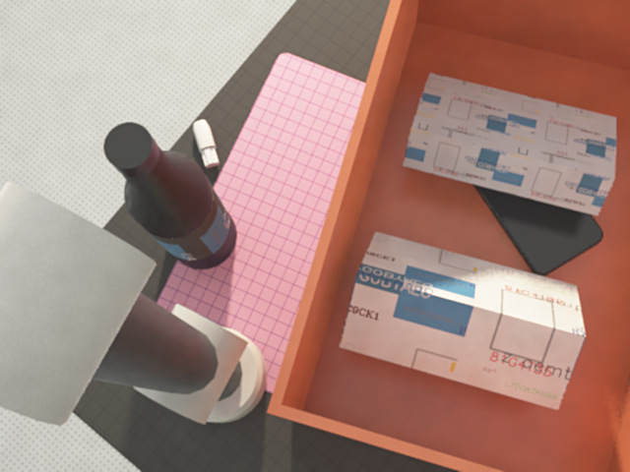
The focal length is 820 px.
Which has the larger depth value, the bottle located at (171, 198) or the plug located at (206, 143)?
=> the plug
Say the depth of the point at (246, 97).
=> roughly 0.748 metres
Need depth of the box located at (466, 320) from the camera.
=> roughly 0.585 metres
